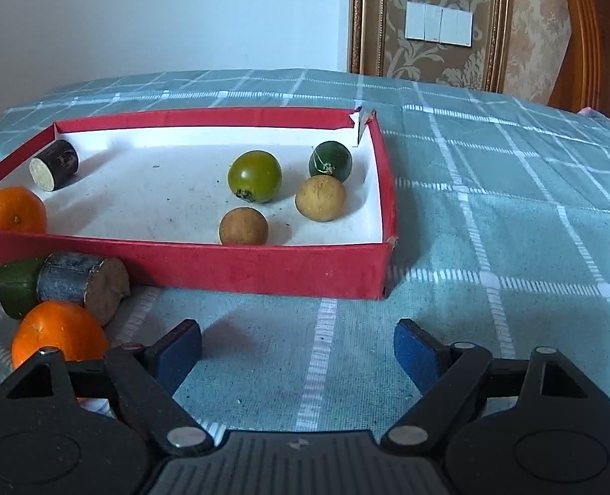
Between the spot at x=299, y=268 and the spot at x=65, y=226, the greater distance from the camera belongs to the spot at x=65, y=226.
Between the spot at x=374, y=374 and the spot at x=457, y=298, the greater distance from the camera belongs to the spot at x=457, y=298.
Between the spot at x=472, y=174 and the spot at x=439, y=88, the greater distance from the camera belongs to the spot at x=439, y=88.
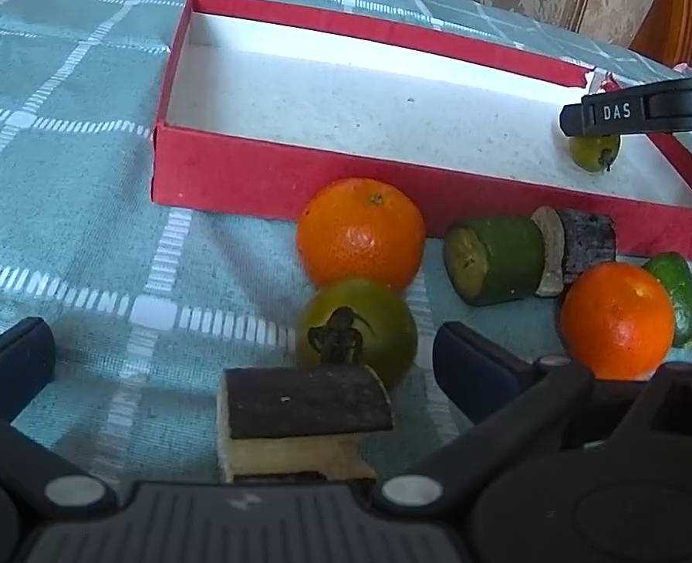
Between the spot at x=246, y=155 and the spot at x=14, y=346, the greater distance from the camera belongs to the spot at x=246, y=155.
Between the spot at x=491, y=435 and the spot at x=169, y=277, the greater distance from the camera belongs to the spot at x=169, y=277.
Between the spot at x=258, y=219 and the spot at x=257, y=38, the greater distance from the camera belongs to the spot at x=257, y=38.
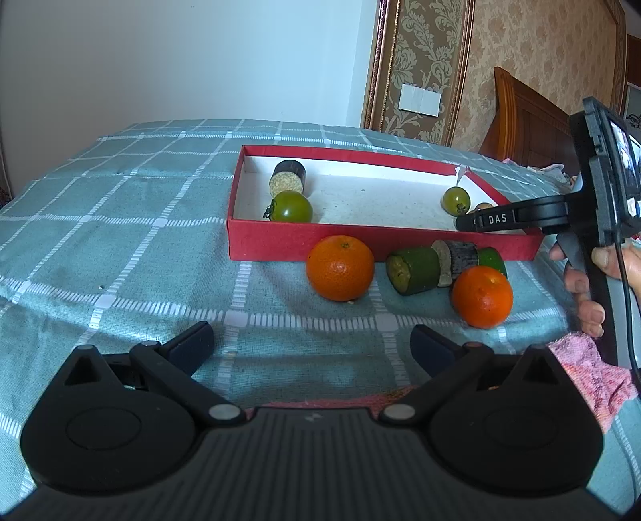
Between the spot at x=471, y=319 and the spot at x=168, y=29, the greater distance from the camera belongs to the spot at x=168, y=29.
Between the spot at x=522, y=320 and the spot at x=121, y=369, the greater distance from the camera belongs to the spot at x=522, y=320.
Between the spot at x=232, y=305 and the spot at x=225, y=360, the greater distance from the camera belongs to the spot at x=232, y=305.
